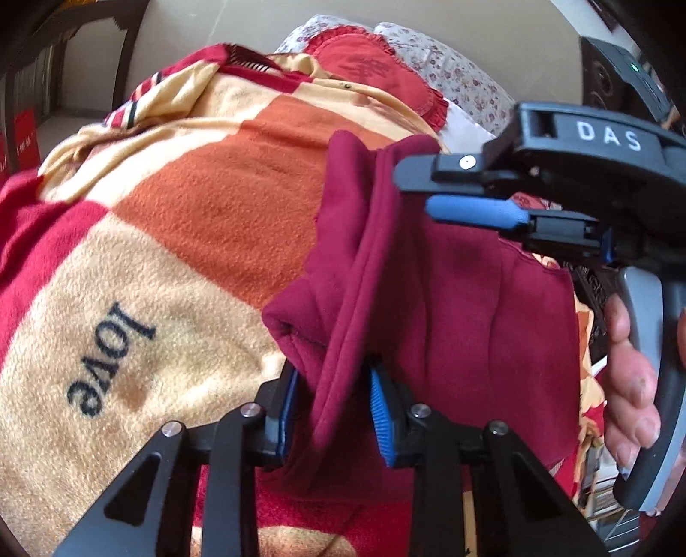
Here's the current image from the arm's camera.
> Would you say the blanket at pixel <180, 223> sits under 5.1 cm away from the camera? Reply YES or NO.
NO
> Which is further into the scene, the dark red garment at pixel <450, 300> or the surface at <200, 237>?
The dark red garment at pixel <450, 300>
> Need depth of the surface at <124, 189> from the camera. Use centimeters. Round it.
11 cm
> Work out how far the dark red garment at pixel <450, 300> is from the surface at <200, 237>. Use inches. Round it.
6 in
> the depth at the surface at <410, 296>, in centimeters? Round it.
14 cm
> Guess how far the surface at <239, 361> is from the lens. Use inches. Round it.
4 in
